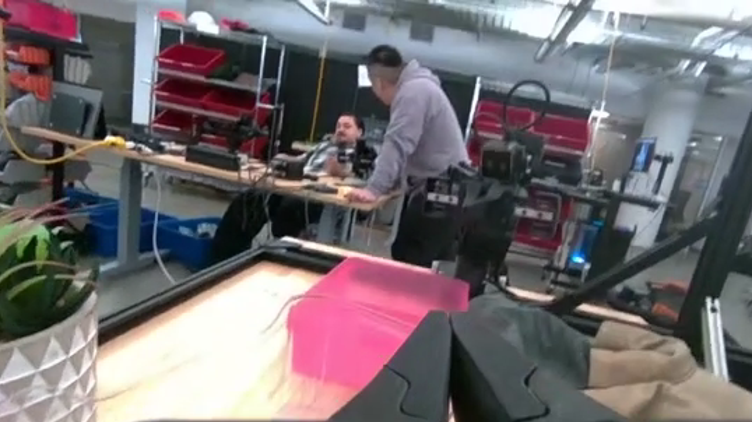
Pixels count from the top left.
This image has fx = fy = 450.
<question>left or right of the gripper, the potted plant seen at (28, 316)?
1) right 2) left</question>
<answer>2) left</answer>
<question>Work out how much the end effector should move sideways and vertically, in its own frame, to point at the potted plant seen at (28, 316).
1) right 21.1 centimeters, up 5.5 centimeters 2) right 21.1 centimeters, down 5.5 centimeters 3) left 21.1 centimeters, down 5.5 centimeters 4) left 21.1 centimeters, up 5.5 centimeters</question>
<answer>3) left 21.1 centimeters, down 5.5 centimeters</answer>
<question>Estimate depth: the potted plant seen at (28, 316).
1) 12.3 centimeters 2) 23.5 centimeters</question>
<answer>2) 23.5 centimeters</answer>
